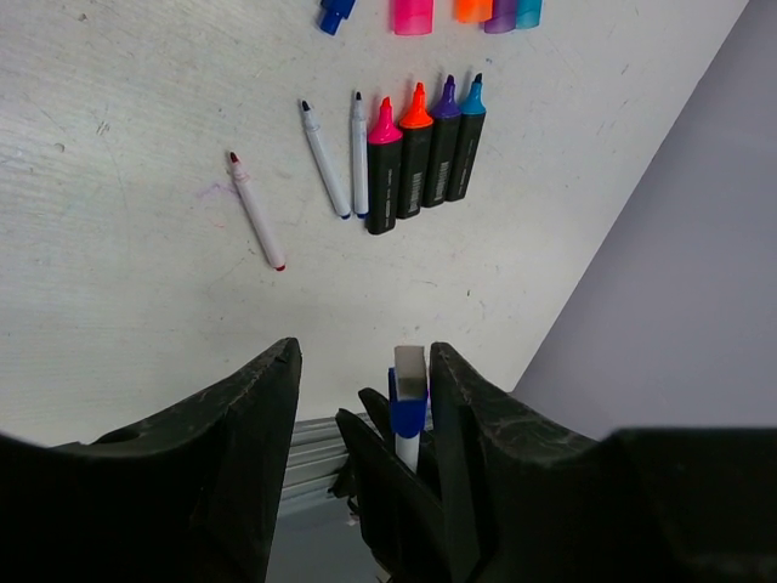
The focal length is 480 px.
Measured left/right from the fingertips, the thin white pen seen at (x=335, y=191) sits 2.5 centimeters to the left.
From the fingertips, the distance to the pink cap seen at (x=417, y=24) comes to 22.7 centimeters.
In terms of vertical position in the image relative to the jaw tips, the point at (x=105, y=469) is further down.
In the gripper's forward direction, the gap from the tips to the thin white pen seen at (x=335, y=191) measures 17.5 centimeters.
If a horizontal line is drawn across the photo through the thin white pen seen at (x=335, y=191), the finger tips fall below it.
